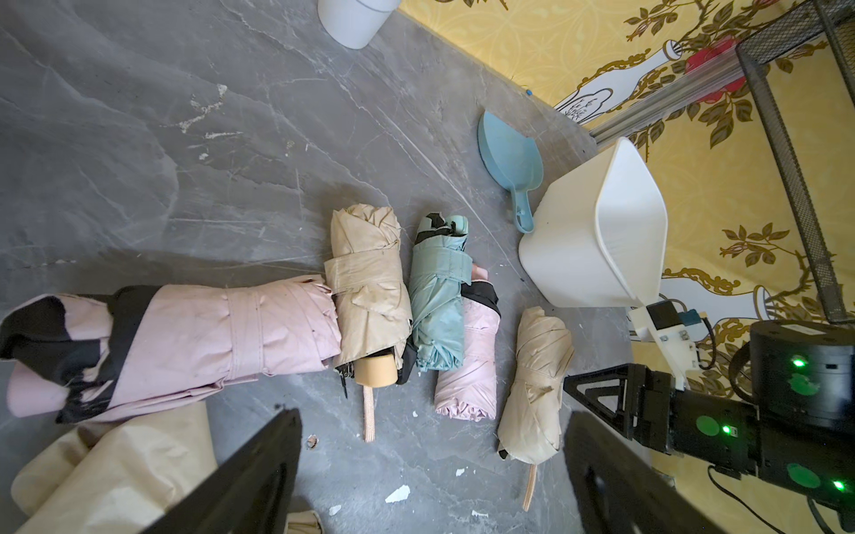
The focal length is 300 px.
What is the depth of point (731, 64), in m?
0.57
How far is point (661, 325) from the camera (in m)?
0.33
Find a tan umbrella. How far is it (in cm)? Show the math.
Location: (530, 427)
Edges: (506, 403), (558, 413)
Size in pixels = sqrt((558 - 506)**2 + (413 - 403)**2) = 53 px
Physical size ~ 6.1 cm
Distance = focal length * physical size / size in pixels = 300 * 6.1 / 53 = 34.5 cm
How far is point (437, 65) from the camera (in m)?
0.45
